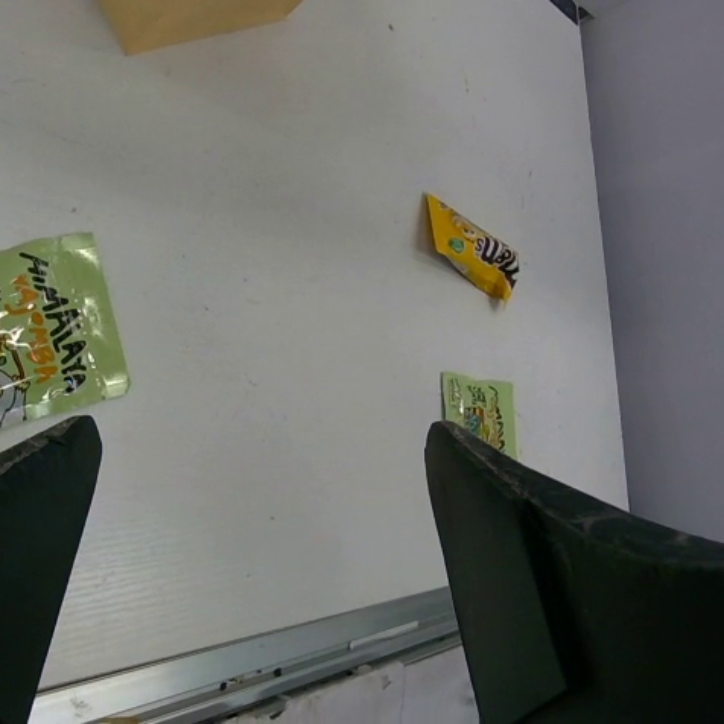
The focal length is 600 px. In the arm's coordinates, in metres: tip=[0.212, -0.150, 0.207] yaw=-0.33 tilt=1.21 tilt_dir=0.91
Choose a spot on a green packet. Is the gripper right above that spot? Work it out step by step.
Green packet: pixel (3, 339)
Where the gripper would land: (17, 458)
Error right in the image ~ -0.014 m
Error up in the image ~ 0.056 m
Image right, in the arm's axes = (cos(yaw), sin(yaw)) = (cos(-0.33), sin(-0.33)) = (0.946, -0.324)
Image up, in the arm's axes = (-sin(yaw), cos(yaw)) = (0.324, 0.946)
Move = error right * image right + error up * image up = -0.014 * (0.946, -0.324) + 0.056 * (0.324, 0.946) = (0.005, 0.058) m
Target = tip + move = (0.212, -0.150) + (0.005, 0.058) = (0.217, -0.092) m
Length of the move = sqrt(0.005**2 + 0.058**2) = 0.058 m
Lined up (within 0.02 m)? 0.058 >= 0.02, so no
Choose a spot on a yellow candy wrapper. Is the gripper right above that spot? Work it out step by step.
Yellow candy wrapper: pixel (485, 260)
Where the gripper would land: (17, 458)
Error right in the image ~ 0.369 m
Error up in the image ~ 0.185 m
Image right, in the arm's axes = (cos(yaw), sin(yaw)) = (cos(-0.33), sin(-0.33)) = (0.946, -0.324)
Image up, in the arm's axes = (-sin(yaw), cos(yaw)) = (0.324, 0.946)
Move = error right * image right + error up * image up = 0.369 * (0.946, -0.324) + 0.185 * (0.324, 0.946) = (0.409, 0.055) m
Target = tip + move = (0.212, -0.150) + (0.409, 0.055) = (0.621, -0.095) m
Length of the move = sqrt(0.409**2 + 0.055**2) = 0.413 m
Lined up (within 0.02 m)? 0.413 >= 0.02, so no
